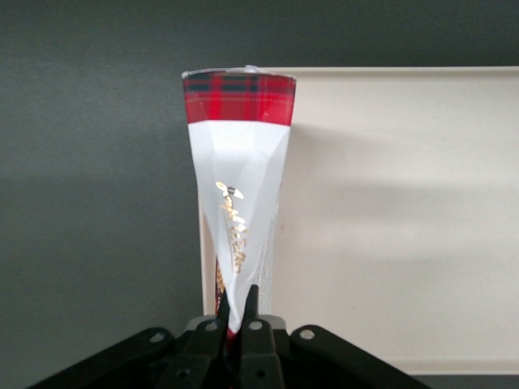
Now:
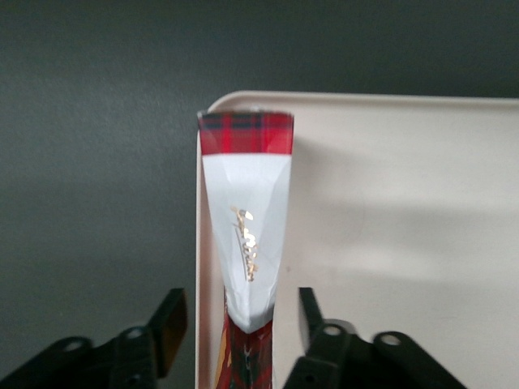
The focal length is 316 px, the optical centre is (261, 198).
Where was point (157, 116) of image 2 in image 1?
[156, 94]
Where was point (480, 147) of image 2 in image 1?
[447, 112]
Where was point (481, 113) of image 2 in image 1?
[448, 80]
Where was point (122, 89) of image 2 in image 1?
[122, 70]
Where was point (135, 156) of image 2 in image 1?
[137, 132]
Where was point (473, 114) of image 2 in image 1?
[441, 82]
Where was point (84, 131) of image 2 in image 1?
[89, 111]
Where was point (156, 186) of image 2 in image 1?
[159, 159]
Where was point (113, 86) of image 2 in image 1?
[113, 67]
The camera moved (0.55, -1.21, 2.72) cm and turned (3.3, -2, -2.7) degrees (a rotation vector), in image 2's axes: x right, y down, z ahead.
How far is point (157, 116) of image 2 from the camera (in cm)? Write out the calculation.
Match in image 1: (156, 94)
Lens distortion: small
Corrected for the turn = (156, 94) rotated by (-3.3, 2, 2.7) degrees = (174, 110)
Parallax in x = 174 - 157 = 17 px
Pixels from centre = 174 - 261 = -87 px
Depth = (focal length * move right - pixels from centre * move ahead) / parallax = (316 * 0.55 - (-87) * 2.72) / 17 = (173.8 - (-236.64)) / 17 = 410.44 / 17 = 24.1 cm
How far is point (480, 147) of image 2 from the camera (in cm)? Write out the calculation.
Match in image 1: (447, 112)
Lens distortion: small
Corrected for the turn = (447, 112) rotated by (-3.3, 2, 2.7) degrees = (463, 139)
Parallax in x = 463 - 480 = -17 px
Pixels from centre = 463 - 261 = 202 px
Depth = (focal length * move right - pixels from centre * move ahead) / parallax = (316 * 0.55 - 202 * 2.72) / (-17) = (173.8 - 549.44) / (-17) = -375.64 / (-17) = 22.1 cm
